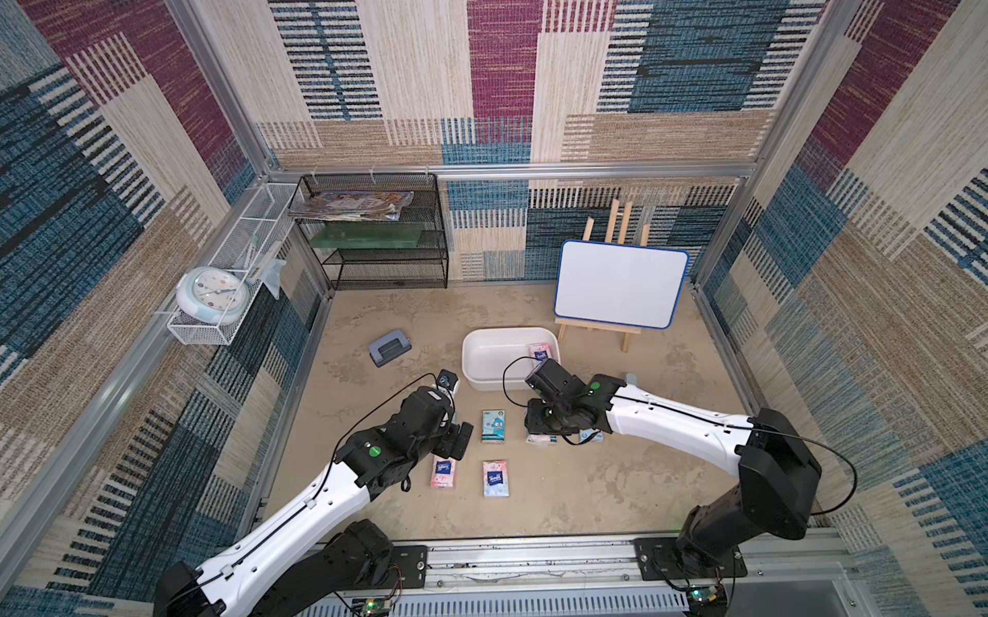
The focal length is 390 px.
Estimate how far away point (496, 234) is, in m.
1.134
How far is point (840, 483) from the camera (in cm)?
77.0
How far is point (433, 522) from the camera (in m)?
0.803
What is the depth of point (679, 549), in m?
0.687
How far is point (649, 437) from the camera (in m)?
0.547
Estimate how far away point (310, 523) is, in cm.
46.0
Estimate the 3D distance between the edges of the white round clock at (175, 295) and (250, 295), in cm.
10.5
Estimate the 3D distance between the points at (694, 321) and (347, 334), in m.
1.006
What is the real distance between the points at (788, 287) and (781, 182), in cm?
24.2
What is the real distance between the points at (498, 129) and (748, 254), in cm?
72.4
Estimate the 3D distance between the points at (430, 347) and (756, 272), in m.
0.876
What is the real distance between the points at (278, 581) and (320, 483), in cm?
10.9
